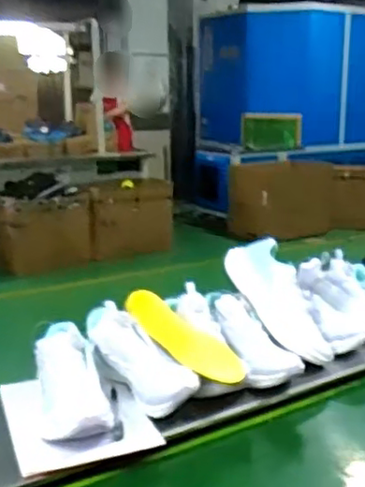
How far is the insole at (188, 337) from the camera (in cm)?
102.0
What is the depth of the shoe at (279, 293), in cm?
109.7
